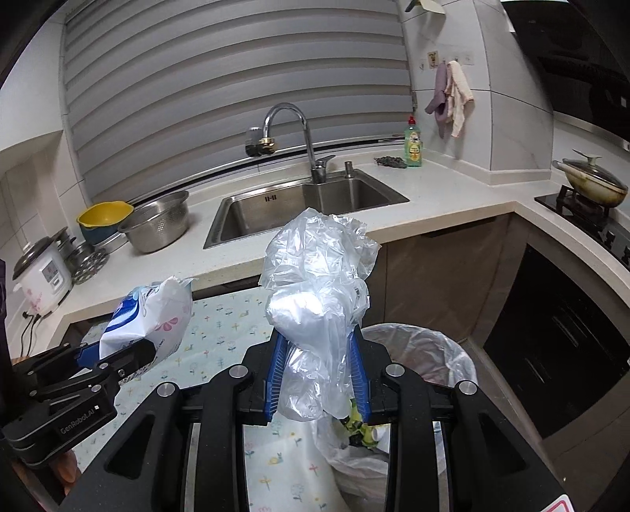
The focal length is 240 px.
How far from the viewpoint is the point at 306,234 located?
0.13 metres

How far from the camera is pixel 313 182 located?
3.044 feet

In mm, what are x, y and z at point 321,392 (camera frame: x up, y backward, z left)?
(-67, -116, -3)

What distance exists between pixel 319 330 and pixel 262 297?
1.381 feet

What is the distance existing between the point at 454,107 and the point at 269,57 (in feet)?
2.48

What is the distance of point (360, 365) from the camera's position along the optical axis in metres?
0.09

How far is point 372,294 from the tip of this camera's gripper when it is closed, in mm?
559

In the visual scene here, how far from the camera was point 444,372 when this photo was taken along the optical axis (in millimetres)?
346

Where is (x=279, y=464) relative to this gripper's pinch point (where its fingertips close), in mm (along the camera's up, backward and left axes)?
(-215, -99, 47)

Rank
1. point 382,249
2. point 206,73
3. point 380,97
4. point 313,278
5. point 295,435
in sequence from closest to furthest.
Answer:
point 313,278 < point 295,435 < point 382,249 < point 206,73 < point 380,97

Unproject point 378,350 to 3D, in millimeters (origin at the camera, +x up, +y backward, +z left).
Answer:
(-35, -93, -25)

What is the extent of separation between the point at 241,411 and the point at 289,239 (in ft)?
0.30

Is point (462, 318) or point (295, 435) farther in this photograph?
point (462, 318)

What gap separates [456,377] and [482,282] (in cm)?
65.7

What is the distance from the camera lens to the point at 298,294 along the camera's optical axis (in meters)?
0.11

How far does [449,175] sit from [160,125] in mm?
1208

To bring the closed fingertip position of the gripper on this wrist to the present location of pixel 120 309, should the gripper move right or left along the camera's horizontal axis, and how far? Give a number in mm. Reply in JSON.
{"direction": "left", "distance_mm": 144}

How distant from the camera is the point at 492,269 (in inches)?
29.93

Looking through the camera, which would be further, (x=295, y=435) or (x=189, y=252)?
(x=189, y=252)

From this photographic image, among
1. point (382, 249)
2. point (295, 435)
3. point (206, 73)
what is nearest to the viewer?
point (295, 435)

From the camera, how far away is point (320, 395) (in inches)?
4.57

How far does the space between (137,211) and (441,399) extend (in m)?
0.95

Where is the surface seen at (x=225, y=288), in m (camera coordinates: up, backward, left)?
(-0.055, -0.534, 0.208)

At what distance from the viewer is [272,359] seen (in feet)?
0.29

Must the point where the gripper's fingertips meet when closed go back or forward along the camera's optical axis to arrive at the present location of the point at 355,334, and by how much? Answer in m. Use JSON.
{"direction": "back", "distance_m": 0.025}

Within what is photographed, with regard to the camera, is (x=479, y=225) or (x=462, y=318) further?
(x=462, y=318)

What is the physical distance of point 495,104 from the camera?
527 mm
